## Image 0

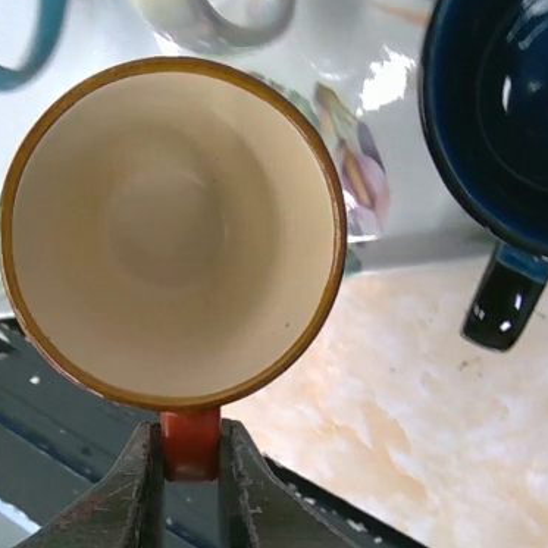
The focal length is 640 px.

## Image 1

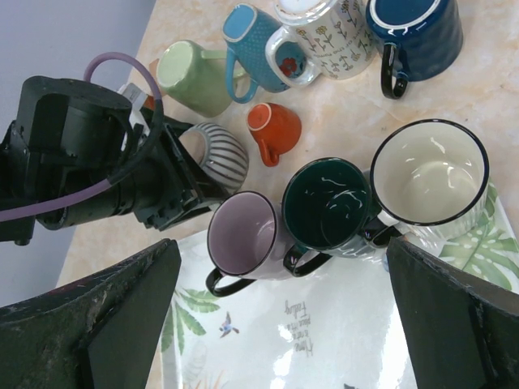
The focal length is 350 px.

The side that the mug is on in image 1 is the right.
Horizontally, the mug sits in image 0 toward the left.
